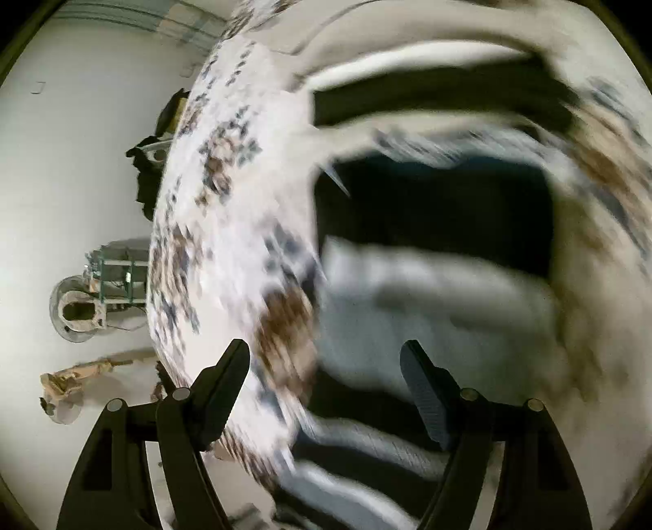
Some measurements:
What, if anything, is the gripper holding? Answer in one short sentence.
The gripper isn't holding anything.
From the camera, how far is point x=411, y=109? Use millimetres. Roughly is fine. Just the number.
195
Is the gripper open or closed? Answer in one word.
Open
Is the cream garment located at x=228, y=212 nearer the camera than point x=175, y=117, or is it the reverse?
cream garment located at x=228, y=212
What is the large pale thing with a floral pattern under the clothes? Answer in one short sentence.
It is a floral cloth, like a bedspread or sheet.
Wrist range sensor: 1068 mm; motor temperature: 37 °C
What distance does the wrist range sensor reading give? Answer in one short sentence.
The wrist range sensor reads 1068 mm.
